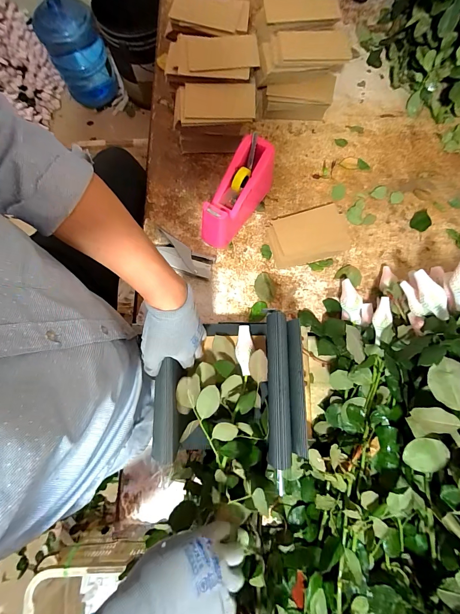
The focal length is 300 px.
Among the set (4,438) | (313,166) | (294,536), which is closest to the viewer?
(4,438)

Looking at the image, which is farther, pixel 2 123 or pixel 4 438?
pixel 2 123

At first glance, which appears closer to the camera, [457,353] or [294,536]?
[457,353]

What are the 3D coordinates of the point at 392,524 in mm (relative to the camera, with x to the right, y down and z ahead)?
(248, 331, 458)

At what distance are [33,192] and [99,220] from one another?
6.2 cm

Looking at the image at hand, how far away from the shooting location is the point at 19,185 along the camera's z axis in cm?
28.7

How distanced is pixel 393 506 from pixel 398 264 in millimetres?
442

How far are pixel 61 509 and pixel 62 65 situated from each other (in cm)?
187.4

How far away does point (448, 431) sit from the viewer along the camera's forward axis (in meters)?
0.429

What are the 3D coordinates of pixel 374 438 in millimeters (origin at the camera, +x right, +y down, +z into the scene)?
(237, 215, 491)

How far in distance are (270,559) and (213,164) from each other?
76.9cm

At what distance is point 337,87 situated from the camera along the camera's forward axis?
0.716m

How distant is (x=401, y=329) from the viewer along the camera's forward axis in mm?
507

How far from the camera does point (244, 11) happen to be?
603 mm

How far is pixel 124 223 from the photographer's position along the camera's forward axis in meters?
0.333

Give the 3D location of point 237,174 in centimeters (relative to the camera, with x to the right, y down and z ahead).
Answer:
(1.5, -25.1, 56.8)

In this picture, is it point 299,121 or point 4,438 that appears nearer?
point 4,438

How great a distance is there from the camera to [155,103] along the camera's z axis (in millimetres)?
693

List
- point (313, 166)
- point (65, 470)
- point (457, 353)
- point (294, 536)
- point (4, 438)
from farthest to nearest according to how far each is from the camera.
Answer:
point (313, 166) > point (294, 536) > point (457, 353) > point (65, 470) > point (4, 438)

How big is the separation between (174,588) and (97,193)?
1.359ft

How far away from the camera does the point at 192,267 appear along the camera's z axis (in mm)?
606

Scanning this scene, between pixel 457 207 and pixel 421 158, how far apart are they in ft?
0.450

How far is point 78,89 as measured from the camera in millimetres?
1545
